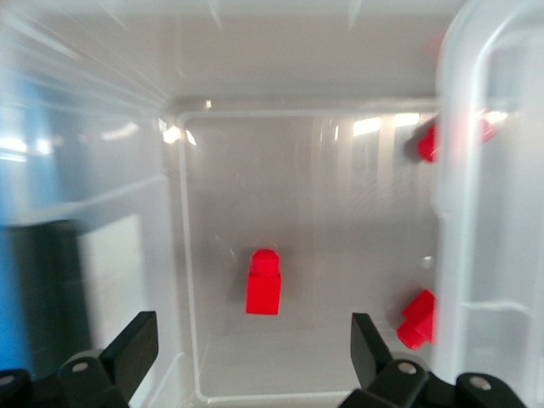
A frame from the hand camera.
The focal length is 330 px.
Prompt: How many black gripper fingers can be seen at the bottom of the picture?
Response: Two

Prompt: What size is the red block at x=264, y=283 along its longest edge? I need it in m.
Response: The maximum extent of the red block at x=264, y=283 is roughly 0.061 m.

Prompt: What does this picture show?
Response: A view down into a clear plastic bin holding a few small red objects, with black gripper fingers at the bottom edge.

Prompt: Not the length, the width: how wide is the red block at x=264, y=283? I need it in m.
Response: The red block at x=264, y=283 is roughly 0.031 m across.

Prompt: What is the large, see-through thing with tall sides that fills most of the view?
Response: It is a clear plastic bin.

Prompt: What is the depth value of the red block at x=264, y=283? I need it in m.
Response: The range from the camera to the red block at x=264, y=283 is 0.302 m.

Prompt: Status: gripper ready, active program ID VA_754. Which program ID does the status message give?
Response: VA_754

